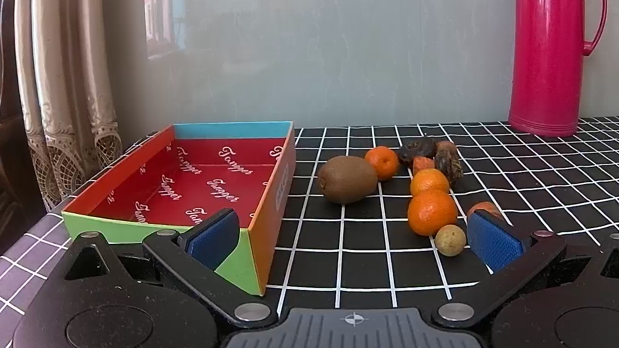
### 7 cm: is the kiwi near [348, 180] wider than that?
no

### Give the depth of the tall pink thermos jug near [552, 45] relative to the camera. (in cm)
approx. 48.3 cm

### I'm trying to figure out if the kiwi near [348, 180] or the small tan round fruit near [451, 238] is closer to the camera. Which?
the small tan round fruit

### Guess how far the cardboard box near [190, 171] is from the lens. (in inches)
approx. 15.9 in

